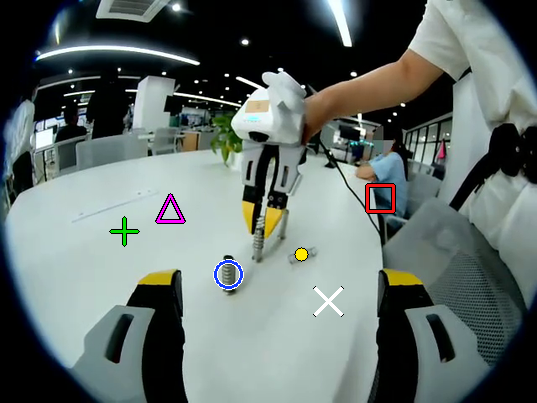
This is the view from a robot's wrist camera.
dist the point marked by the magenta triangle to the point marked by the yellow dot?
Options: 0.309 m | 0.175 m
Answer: 0.309 m
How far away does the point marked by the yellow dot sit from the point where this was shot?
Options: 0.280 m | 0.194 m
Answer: 0.280 m
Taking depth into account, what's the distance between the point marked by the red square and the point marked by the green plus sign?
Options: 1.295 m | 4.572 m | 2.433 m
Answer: 1.295 m
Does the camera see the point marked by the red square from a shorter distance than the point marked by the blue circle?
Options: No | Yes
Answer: No
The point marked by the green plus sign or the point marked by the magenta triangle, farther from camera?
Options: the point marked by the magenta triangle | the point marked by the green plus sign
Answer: the point marked by the magenta triangle
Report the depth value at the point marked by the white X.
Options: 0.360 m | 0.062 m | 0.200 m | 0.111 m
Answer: 0.200 m
